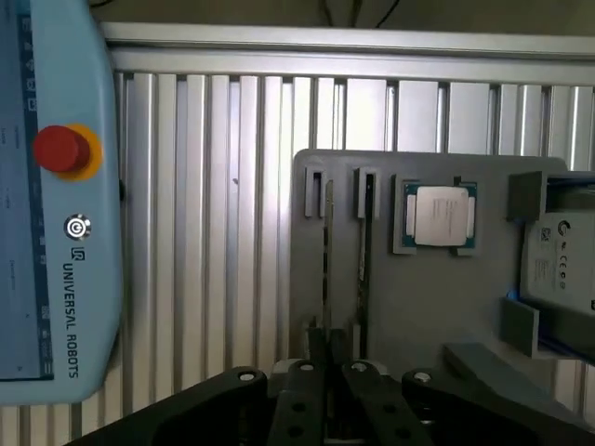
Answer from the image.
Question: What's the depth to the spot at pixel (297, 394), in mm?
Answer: That's 91 mm.

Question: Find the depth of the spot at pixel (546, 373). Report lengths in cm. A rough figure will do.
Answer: About 28 cm.

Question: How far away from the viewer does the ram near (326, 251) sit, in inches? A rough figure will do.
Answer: The camera is 11 in from the ram near (326, 251).

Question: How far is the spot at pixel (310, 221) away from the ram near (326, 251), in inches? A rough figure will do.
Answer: My estimate is 1 in.

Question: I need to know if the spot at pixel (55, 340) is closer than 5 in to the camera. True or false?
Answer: false

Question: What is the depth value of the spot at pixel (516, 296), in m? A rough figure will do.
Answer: That's 0.27 m.

